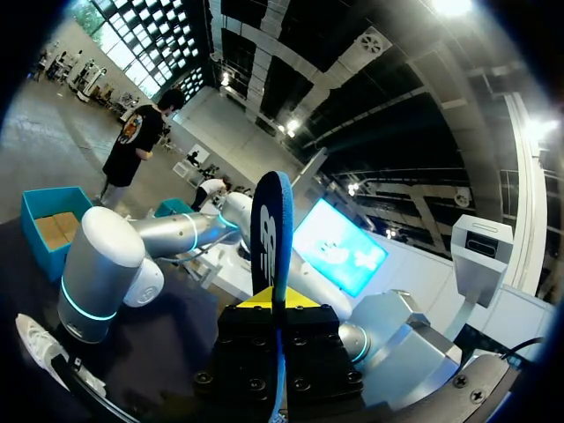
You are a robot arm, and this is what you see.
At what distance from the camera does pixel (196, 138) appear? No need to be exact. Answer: Roughly 24 feet from the viewpoint.
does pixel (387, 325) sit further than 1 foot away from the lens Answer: yes
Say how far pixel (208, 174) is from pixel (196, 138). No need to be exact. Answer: That's roughly 6 feet.
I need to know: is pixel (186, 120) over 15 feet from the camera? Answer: yes
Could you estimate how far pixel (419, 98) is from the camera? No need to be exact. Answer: 9 feet from the camera.
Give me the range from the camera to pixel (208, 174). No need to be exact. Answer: Roughly 23 feet from the viewpoint.
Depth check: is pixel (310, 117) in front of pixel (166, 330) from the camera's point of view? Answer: no
